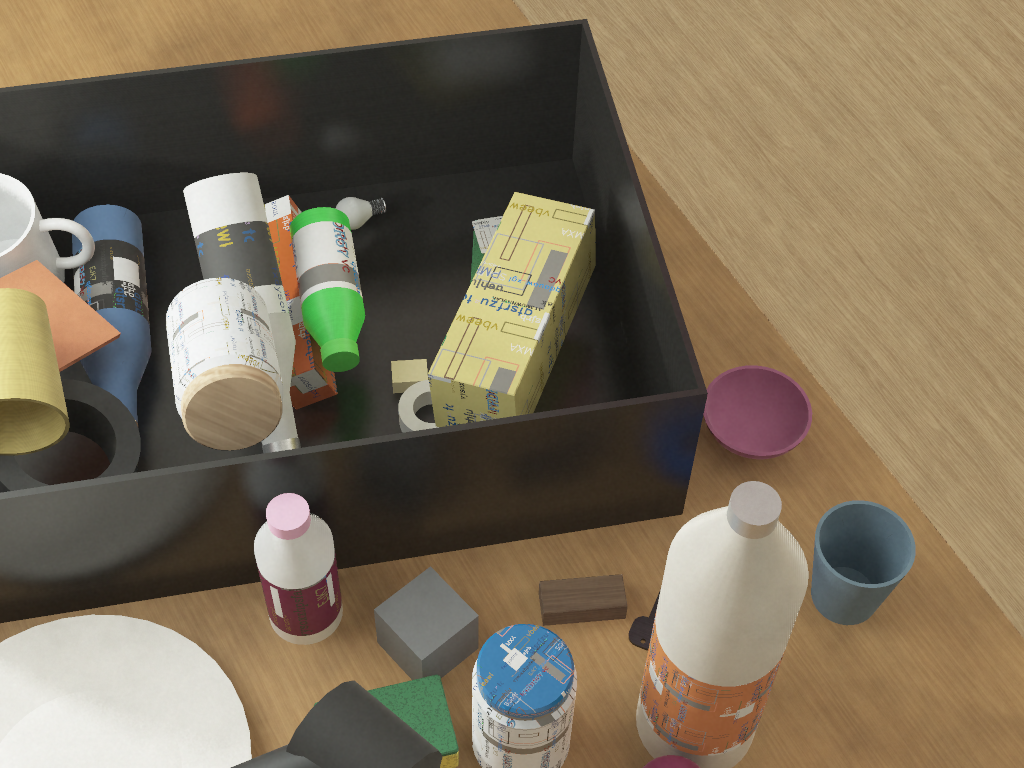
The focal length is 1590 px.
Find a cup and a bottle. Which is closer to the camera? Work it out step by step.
Cup: at (860, 557), depth ≈ 124.0 cm
Bottle: at (720, 629), depth ≈ 96.8 cm
Depths: 96.8 < 124.0
Closer: bottle
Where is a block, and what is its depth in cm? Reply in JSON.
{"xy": [408, 373], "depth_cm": 133.6}
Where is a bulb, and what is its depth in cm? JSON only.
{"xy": [360, 210], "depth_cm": 142.7}
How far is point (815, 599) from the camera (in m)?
1.229
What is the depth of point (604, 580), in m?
1.223
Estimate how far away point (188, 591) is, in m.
1.231
